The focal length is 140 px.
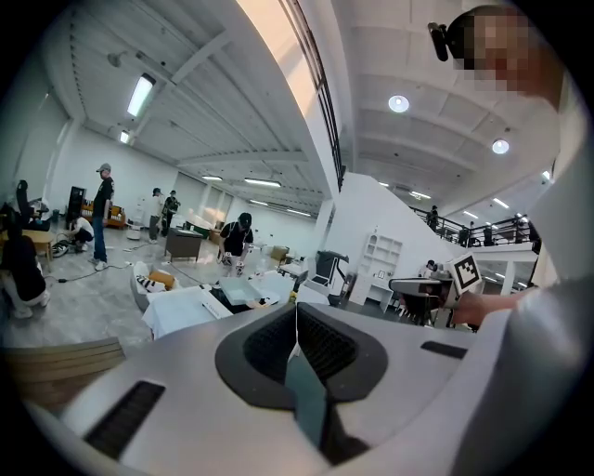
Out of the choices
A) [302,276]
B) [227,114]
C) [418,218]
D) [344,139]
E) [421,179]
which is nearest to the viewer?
[227,114]

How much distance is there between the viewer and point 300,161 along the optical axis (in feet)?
7.228

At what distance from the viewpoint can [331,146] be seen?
269.1 centimetres

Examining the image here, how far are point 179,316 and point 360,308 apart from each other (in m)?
3.621

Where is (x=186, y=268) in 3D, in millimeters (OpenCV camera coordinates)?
(-2603, 759, 2789)

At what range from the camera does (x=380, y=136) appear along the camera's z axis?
4.402 meters

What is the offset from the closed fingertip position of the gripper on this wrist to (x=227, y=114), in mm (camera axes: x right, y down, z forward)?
(-1032, -1885, 1484)

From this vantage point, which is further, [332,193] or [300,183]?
[300,183]

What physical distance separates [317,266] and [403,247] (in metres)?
2.628

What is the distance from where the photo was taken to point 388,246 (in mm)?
3503

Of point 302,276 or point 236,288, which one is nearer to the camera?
point 236,288

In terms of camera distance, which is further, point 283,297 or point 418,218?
point 418,218

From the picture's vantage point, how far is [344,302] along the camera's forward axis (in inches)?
124.61

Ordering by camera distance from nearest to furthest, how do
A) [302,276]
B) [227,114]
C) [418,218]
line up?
[227,114] → [302,276] → [418,218]

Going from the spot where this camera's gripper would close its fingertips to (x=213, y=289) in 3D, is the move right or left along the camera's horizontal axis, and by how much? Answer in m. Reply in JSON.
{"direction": "left", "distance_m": 0.425}

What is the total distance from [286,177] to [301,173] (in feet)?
1.988

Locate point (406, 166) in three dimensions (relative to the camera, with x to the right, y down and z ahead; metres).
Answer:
(5.365, -3.356, 5.322)

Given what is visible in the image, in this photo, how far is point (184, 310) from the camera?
503mm

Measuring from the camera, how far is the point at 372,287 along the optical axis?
3572 mm

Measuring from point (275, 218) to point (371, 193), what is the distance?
4.313 meters

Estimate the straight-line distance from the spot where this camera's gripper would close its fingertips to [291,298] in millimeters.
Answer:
764

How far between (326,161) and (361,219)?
95.61 inches

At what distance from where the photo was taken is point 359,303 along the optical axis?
3228mm

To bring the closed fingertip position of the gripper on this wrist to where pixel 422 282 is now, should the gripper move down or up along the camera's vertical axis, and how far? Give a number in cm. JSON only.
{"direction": "down", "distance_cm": 3.7}

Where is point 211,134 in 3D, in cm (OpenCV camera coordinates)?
(-170.1, -204.9, 219.5)

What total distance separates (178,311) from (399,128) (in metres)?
6.793

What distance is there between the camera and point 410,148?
13.760ft
